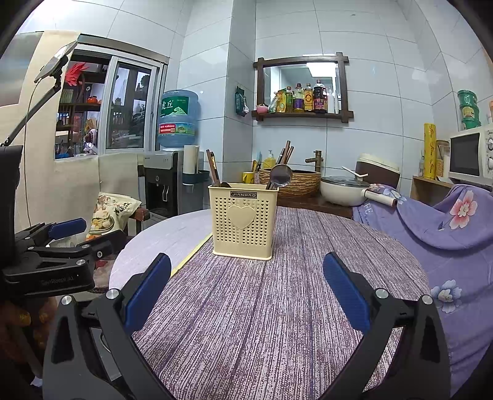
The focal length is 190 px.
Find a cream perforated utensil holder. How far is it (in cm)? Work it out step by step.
Position in the image: (243, 209)
Endpoints: (212, 217), (274, 223)
Size in pixels = √((274 − 212)² + (223 − 217)²) = 62 px
Actual size ≈ 13.0 cm
Distance = focal length × actual size / size in pixels = 190 × 13.0 / 62 = 39.8 cm
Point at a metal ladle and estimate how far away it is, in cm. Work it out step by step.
Position in the image: (281, 174)
Endpoints: (269, 176), (292, 176)
Size in pixels = 292 − 269 = 23 px
Actual size ≈ 4.7 cm
Distance = focal length × actual size / size in pixels = 190 × 4.7 / 23 = 38.8 cm
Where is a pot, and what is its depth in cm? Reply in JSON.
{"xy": [343, 190], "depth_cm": 83.4}
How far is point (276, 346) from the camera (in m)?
0.178
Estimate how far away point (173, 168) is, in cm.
103.2
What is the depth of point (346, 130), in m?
1.149
